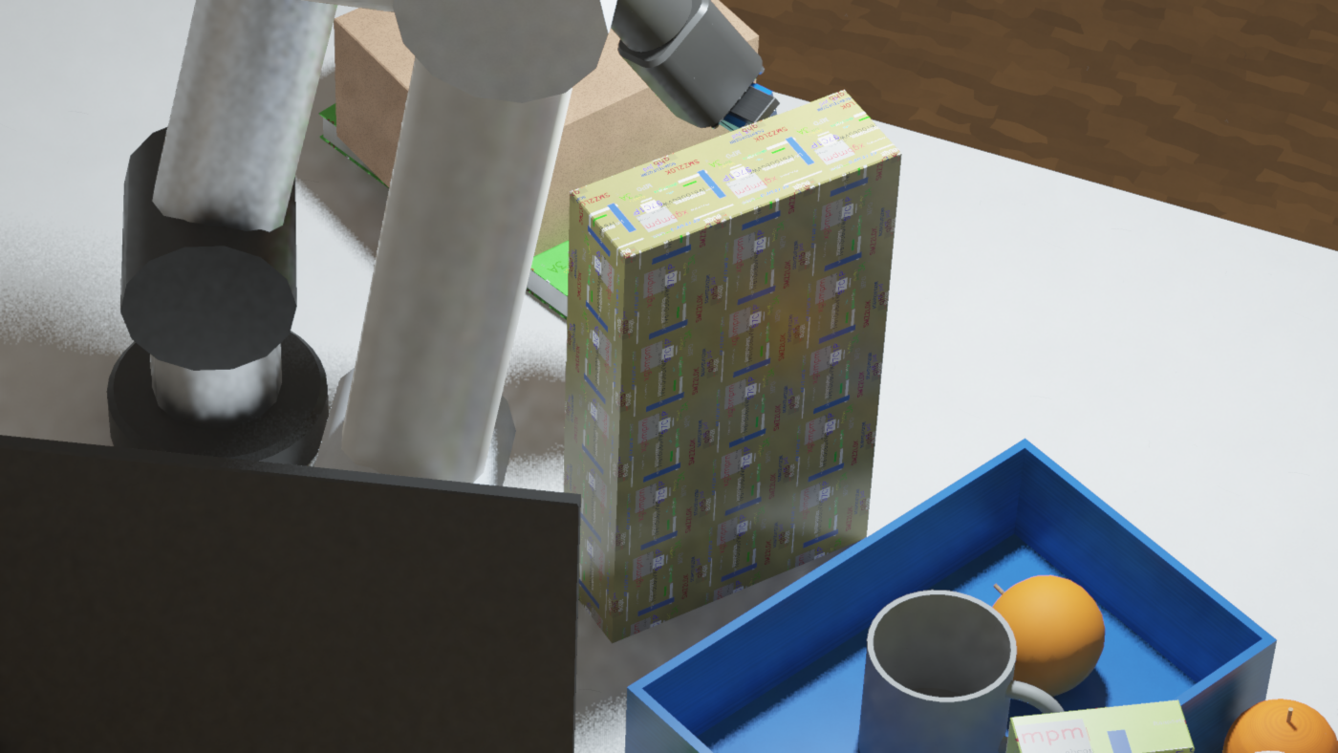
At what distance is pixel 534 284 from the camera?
2.751 m

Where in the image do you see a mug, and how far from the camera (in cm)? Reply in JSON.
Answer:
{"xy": [940, 677], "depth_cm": 252.4}

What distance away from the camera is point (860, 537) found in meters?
2.616

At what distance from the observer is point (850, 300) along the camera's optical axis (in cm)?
246.6

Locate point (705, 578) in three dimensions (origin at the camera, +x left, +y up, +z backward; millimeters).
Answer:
(-21, -115, -2562)

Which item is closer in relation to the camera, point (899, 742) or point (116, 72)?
point (899, 742)

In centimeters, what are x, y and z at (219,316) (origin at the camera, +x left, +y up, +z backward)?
(25.3, 3.4, -253.1)

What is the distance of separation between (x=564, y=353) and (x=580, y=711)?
28.6 cm

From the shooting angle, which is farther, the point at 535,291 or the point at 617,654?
the point at 535,291

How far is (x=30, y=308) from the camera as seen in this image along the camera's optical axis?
107.64 inches

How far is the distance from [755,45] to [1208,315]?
32.4 centimetres

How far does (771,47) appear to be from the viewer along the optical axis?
3.906 m

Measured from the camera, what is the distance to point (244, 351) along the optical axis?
8.372 ft

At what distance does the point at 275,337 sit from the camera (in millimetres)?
2546

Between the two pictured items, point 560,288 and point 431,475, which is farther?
point 560,288

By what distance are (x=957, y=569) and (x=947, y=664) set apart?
0.099 meters

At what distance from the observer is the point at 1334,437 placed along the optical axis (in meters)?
2.691

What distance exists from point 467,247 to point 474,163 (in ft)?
0.185
